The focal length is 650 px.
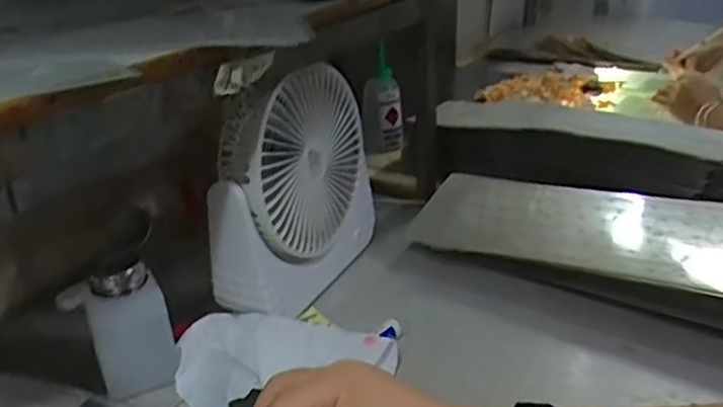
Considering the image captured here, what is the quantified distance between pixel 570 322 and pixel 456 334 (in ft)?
0.32

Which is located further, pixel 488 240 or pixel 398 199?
pixel 398 199

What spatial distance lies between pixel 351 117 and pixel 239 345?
0.23 m

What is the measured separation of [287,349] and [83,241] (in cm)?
27.0

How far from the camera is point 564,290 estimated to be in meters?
0.58

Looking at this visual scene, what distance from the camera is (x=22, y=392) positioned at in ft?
1.44

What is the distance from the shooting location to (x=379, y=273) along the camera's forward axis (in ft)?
2.12

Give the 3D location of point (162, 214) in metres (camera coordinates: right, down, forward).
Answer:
(-0.229, 0.012, 0.749)

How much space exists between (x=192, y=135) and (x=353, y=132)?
0.22 metres

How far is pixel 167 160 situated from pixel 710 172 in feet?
1.94

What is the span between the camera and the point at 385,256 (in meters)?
0.66

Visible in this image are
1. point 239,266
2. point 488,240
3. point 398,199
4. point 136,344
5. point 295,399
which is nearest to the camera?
point 295,399

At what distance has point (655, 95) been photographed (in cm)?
120.7

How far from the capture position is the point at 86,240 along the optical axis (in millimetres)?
636

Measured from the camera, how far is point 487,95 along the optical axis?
46.81 inches

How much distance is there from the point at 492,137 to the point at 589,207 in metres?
0.20

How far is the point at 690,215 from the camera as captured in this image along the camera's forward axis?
590mm

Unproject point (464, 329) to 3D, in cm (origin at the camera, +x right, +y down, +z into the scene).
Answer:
(8.9, 10.9, 56.3)

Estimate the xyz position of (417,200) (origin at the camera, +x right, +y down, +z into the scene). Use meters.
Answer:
(0.066, -0.003, 0.770)

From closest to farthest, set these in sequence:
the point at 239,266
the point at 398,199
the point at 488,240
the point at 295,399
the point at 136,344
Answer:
the point at 295,399 → the point at 136,344 → the point at 239,266 → the point at 488,240 → the point at 398,199

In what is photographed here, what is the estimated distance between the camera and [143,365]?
0.48 meters

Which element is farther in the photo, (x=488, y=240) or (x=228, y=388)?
(x=488, y=240)

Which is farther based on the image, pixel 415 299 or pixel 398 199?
pixel 398 199
